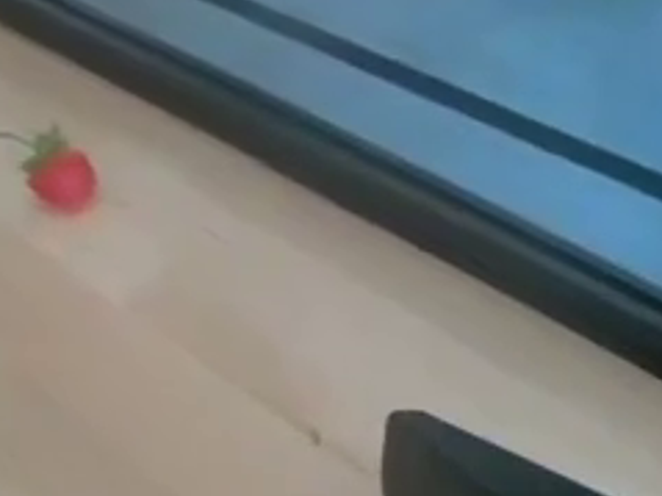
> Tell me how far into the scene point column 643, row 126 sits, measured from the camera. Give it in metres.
About 2.11m.
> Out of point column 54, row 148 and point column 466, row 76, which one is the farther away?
Point column 466, row 76.
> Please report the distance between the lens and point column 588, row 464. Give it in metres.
About 0.33m.
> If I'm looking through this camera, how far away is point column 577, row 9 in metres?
About 2.43m.
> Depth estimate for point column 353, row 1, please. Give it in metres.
About 2.33m.
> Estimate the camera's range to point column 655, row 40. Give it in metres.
About 2.38m.
